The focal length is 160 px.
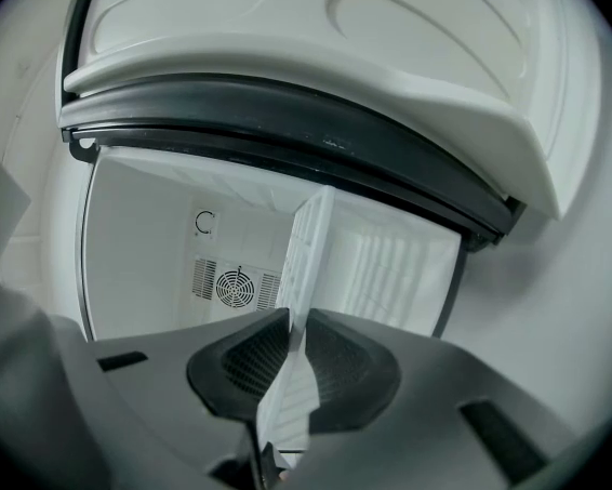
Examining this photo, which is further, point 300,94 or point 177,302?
point 177,302

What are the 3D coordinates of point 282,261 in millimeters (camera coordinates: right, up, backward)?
(-48, -34, -338)

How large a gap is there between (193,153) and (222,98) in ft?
0.282

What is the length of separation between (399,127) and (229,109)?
0.264ft

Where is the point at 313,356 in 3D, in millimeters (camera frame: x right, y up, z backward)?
(6, -78, -104)

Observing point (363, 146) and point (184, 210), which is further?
point (184, 210)

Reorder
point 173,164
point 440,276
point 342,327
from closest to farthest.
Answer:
1. point 342,327
2. point 173,164
3. point 440,276

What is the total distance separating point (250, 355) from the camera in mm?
71

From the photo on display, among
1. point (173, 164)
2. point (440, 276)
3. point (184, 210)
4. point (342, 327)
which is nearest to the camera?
point (342, 327)

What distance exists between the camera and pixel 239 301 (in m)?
0.333

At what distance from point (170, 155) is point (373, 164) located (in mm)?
165

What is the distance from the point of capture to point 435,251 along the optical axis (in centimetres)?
17.9

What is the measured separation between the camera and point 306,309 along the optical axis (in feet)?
0.352

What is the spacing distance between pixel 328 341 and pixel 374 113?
12.2cm

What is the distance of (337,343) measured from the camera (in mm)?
81

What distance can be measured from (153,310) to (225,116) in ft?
1.167

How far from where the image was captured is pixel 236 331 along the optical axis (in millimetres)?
71

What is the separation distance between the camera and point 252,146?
2.89 inches

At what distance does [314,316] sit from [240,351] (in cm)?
5.2

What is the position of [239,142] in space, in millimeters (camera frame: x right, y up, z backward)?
(-34, 53, -71)

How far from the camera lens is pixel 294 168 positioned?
4.77 inches

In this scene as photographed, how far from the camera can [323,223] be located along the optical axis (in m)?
0.103
